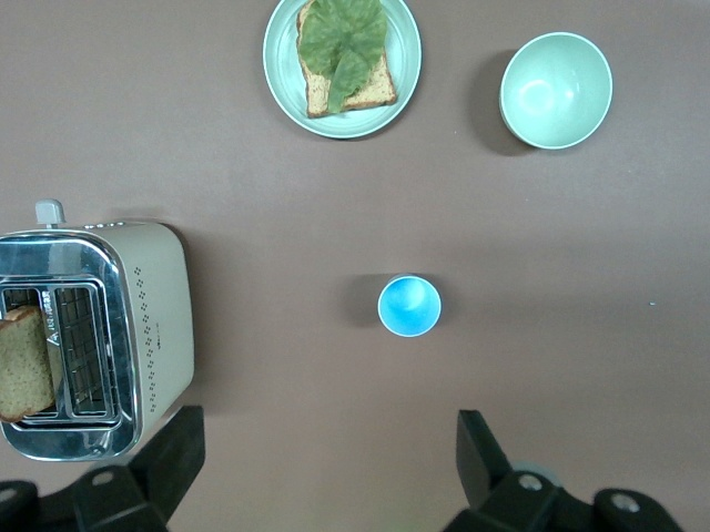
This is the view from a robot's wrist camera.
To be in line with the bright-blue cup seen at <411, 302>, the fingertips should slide 0.083 m to the right.
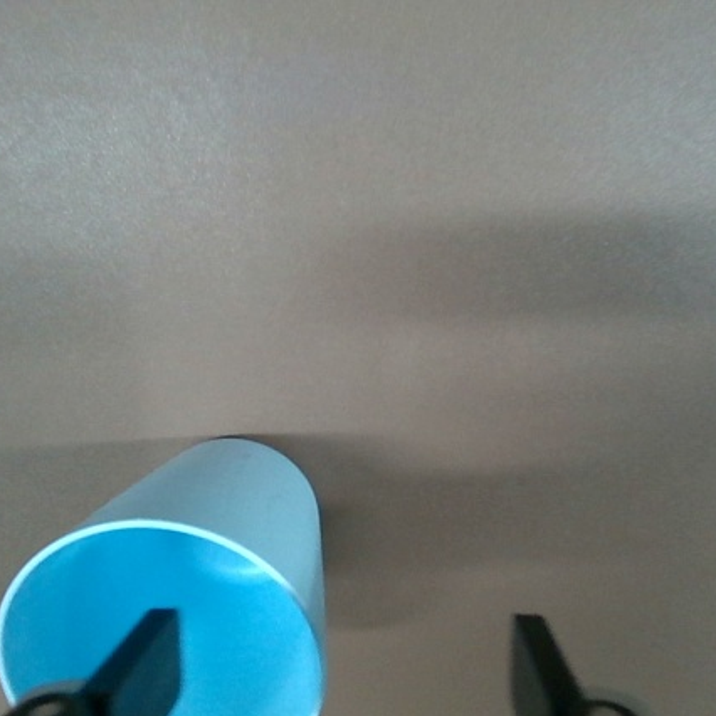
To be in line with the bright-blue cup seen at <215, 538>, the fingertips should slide 0.027 m to the left.
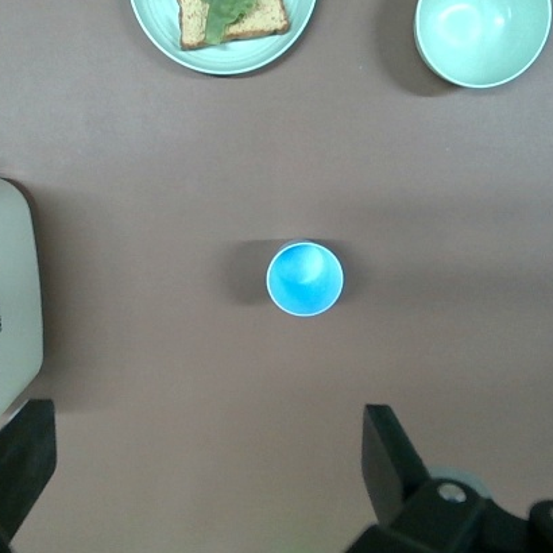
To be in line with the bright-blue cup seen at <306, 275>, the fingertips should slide 0.083 m to the right.
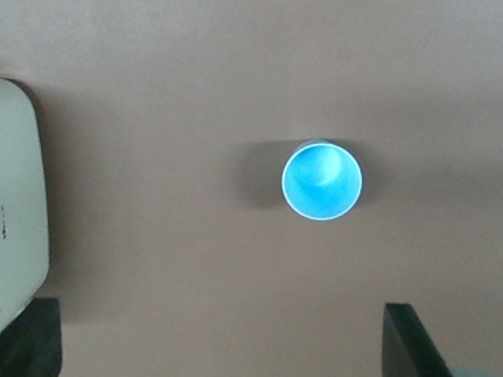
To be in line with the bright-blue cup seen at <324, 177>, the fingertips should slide 0.083 m to the right.
